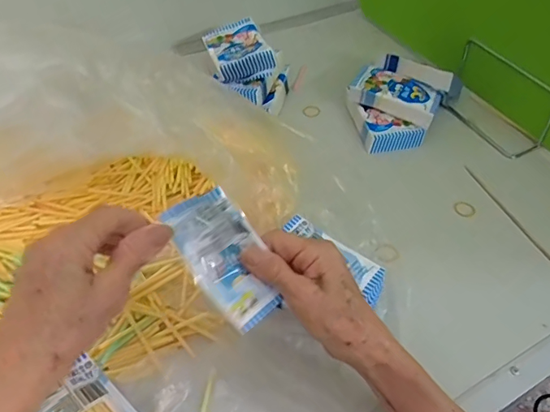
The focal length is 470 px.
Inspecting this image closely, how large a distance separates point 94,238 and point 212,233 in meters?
0.082

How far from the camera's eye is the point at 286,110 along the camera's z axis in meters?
0.609

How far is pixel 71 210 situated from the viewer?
18.90 inches

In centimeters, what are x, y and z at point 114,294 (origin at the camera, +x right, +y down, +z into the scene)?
(-9.4, 5.2, 28.6)

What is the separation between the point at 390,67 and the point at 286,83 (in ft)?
0.441

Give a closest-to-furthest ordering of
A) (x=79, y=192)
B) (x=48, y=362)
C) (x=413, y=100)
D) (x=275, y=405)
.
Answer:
(x=48, y=362)
(x=275, y=405)
(x=79, y=192)
(x=413, y=100)

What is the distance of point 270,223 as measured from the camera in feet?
1.506

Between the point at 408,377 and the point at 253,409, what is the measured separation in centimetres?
12.4

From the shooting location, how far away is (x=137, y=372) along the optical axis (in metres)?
0.390

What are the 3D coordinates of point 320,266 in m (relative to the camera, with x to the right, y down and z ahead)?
(0.033, 0.043, 0.338)

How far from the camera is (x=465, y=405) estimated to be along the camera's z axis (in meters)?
0.376

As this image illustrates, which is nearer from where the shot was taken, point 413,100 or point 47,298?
point 47,298

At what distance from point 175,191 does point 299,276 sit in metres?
0.221

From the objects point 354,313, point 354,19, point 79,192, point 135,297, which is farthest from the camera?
point 354,19

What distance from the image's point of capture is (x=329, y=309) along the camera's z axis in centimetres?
32.3

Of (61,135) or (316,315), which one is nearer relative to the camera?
(316,315)

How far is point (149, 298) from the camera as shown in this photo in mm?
424

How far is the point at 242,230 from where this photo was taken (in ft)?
1.134

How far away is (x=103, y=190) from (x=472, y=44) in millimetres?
473

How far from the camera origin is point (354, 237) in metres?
0.469

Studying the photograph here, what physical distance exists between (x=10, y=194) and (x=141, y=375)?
0.212m

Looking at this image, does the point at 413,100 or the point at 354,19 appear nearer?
the point at 413,100

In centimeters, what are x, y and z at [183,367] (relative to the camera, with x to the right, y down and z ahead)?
(-7.2, 12.9, 38.2)
